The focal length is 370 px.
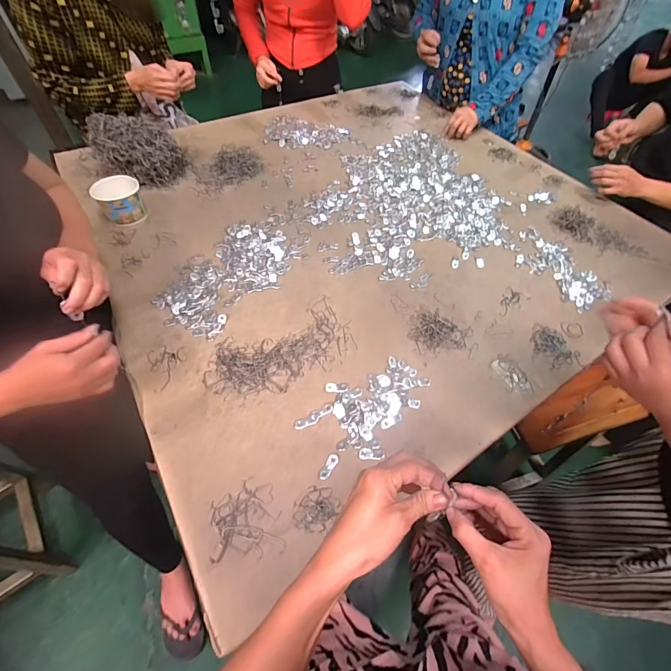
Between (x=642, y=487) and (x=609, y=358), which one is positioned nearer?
(x=609, y=358)

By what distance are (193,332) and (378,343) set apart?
0.335m

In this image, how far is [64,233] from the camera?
0.580m

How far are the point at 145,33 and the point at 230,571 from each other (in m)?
1.446

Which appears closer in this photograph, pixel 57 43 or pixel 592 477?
pixel 592 477

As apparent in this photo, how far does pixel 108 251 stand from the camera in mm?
801

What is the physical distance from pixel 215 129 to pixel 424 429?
3.675ft

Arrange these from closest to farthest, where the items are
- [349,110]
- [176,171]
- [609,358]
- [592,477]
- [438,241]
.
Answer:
[609,358]
[592,477]
[438,241]
[176,171]
[349,110]

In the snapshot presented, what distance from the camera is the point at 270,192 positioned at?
3.085ft

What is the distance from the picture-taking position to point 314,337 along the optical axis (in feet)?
2.218

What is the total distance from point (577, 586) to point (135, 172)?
1.209 meters

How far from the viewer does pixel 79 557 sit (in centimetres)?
118.3

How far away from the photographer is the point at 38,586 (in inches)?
44.23

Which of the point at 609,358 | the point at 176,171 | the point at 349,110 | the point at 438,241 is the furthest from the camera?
the point at 349,110

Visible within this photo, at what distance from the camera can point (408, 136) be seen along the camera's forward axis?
3.664ft

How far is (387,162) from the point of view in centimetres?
102.2

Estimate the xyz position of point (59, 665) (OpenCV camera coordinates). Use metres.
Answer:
(-0.677, 0.811, 1.010)

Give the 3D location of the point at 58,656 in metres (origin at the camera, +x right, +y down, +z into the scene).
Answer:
(-0.686, 0.794, 1.018)

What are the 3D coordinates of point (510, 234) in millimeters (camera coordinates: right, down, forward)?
(427, -248, 846)

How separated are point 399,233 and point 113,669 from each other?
1304 mm

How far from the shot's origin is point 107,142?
0.853 meters

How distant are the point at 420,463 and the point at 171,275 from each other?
2.067 ft

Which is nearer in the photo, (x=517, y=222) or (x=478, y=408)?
(x=478, y=408)
